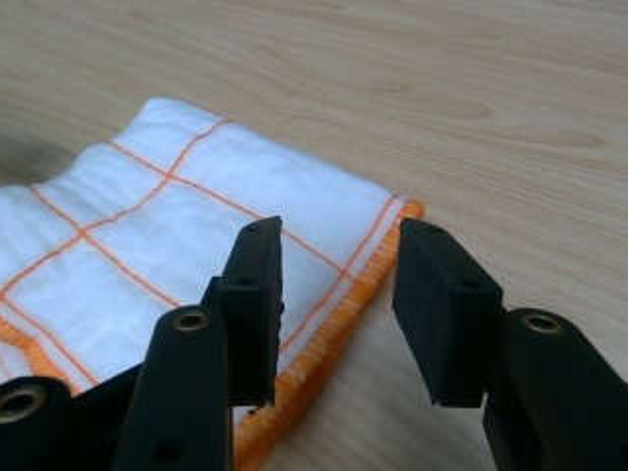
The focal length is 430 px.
| distance from camera to point (625,42) | 23 centimeters |
| closest to lens, point (473,350) or point (8,75) | Point (473,350) |
| sensor-to-point (157,63) distance | 26 centimeters |
| measured depth of point (214,150) | 18 centimeters |
| depth to point (383,391) | 14 centimeters |
